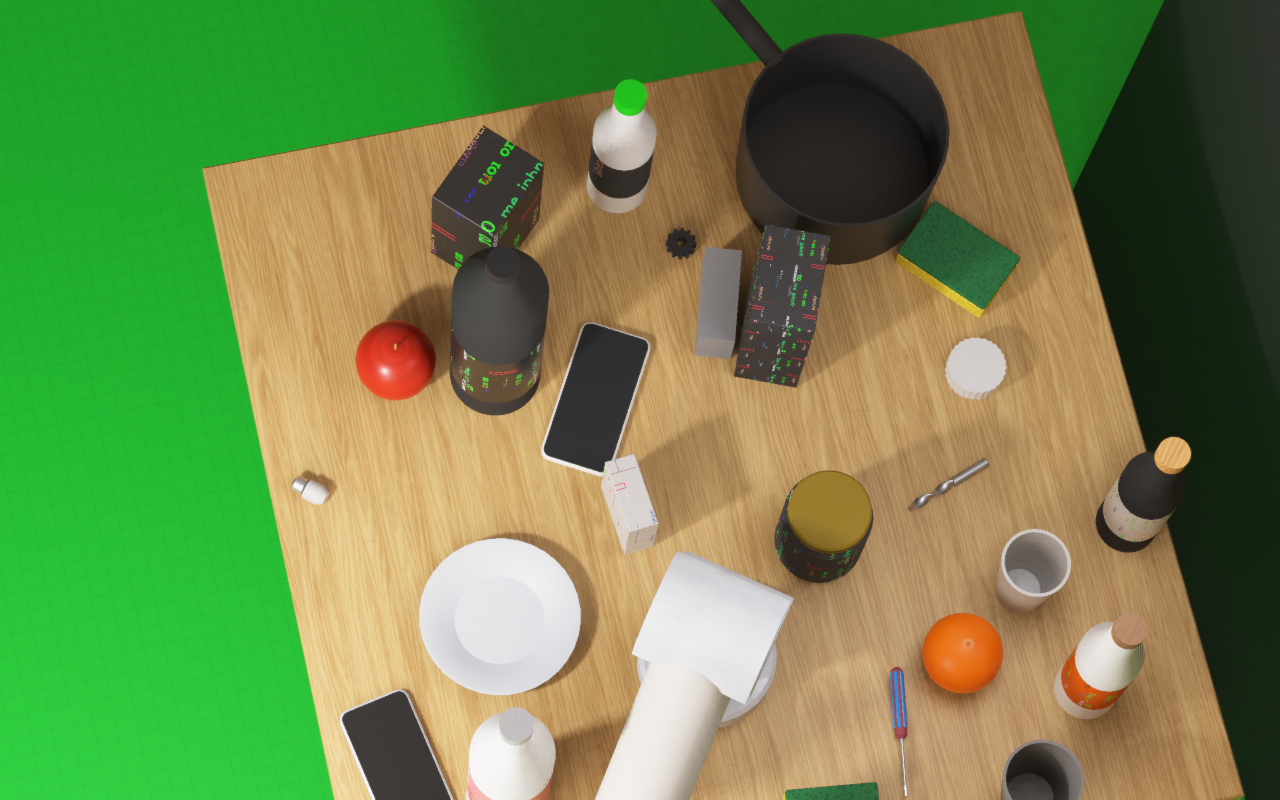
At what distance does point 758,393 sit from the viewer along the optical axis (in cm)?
350.4

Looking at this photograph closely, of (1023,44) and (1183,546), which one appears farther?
(1183,546)

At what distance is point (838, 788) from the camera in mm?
3360

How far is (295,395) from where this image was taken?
3.475 meters

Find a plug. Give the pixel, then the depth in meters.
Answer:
(310, 490), 3.427 meters

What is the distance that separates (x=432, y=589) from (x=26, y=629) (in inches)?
31.09

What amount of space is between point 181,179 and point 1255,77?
133.1cm

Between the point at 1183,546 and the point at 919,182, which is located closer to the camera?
the point at 919,182

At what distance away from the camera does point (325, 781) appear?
399.1 cm

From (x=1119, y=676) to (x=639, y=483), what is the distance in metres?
0.480

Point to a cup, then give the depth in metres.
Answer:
(1031,570), 3.456 metres

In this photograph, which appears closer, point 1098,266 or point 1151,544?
point 1151,544

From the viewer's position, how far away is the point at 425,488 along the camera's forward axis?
345.4 centimetres

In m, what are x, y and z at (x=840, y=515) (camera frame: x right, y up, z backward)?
(0.186, -0.107, -3.355)

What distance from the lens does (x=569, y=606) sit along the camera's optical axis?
3411 mm

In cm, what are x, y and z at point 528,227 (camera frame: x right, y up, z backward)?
(-10.9, 16.8, -351.7)

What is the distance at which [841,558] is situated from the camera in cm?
336.5

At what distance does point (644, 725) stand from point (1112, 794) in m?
0.530

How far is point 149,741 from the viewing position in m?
3.993
